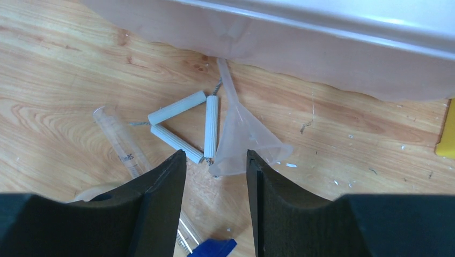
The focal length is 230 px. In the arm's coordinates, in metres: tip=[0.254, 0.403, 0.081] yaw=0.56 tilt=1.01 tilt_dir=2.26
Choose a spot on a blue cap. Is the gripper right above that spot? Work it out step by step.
Blue cap: pixel (221, 246)
Where the gripper would land: (231, 157)
Offset right in the image ~ -0.004 m
Offset up in the image ~ -0.066 m
Image right, in the arm's axes = (cos(yaw), sin(yaw)) = (cos(0.56), sin(0.56)) = (0.847, 0.531)
Image up, in the arm's axes = (-sin(yaw), cos(yaw)) = (-0.531, 0.847)
Move = offset right * image right + offset up * image up = -0.004 * (0.847, 0.531) + (-0.066) * (-0.531, 0.847) = (0.032, -0.058) m
Goal = tip + move = (0.254, 0.403) + (0.032, -0.058) = (0.286, 0.345) m
Distance to move = sqrt(0.032**2 + (-0.058)**2) = 0.066 m
Lined up (within 0.02 m)? 0.066 >= 0.02, so no
